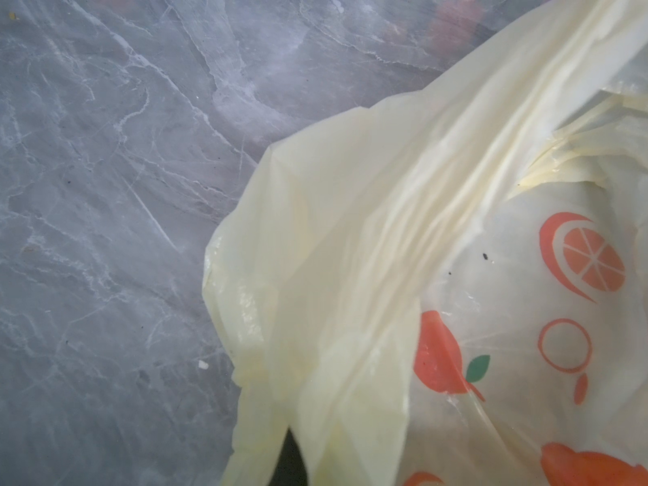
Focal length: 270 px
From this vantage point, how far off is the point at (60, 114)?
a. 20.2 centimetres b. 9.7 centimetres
a. 20.2 centimetres

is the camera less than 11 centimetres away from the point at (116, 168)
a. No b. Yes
a. No

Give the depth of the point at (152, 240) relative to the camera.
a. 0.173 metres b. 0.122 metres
a. 0.173 metres

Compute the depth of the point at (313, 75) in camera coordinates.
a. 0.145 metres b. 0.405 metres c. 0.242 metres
c. 0.242 metres

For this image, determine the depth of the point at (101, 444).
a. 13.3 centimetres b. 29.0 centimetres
a. 13.3 centimetres

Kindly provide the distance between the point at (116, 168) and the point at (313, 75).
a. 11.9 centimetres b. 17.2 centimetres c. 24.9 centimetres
b. 17.2 centimetres

